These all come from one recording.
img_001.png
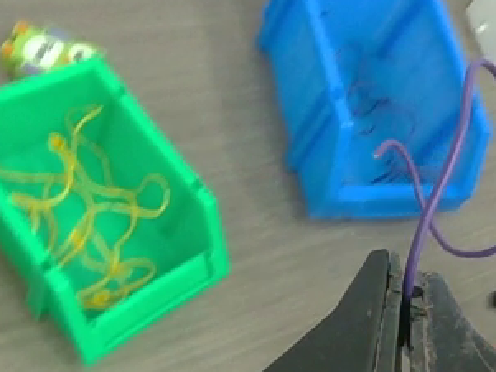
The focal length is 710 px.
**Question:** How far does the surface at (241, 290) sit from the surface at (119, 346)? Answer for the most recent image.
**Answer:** 10.0 cm

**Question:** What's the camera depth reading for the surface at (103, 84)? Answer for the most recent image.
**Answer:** 54.9 cm

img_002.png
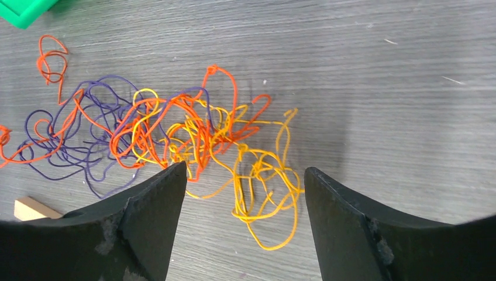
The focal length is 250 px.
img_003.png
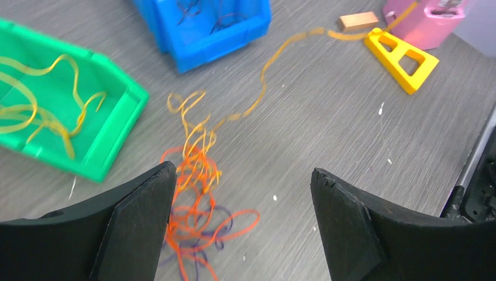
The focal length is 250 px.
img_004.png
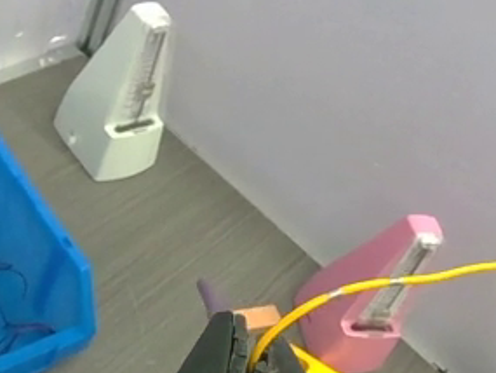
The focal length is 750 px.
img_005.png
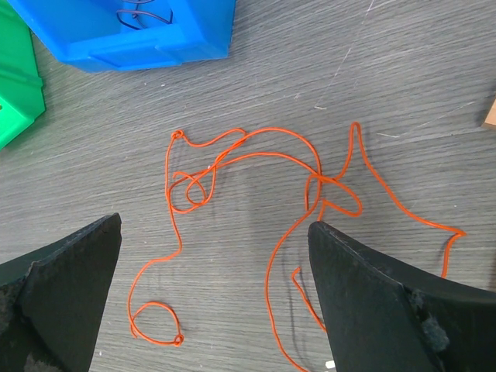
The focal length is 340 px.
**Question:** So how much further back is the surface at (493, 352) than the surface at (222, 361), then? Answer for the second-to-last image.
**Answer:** 81.4 cm

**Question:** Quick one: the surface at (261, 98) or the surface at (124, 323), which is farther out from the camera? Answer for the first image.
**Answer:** the surface at (261, 98)

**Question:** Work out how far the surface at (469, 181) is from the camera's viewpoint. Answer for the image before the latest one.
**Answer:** 85.8 cm

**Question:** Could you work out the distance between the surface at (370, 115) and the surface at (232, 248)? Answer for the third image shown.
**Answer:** 28.9 cm

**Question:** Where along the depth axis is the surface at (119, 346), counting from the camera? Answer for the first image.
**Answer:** 53.3 cm

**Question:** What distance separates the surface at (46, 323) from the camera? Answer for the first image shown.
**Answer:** 52.7 cm

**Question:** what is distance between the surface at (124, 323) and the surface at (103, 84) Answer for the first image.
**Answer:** 17.1 cm

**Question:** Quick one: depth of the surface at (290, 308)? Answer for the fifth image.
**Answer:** 23.4 cm

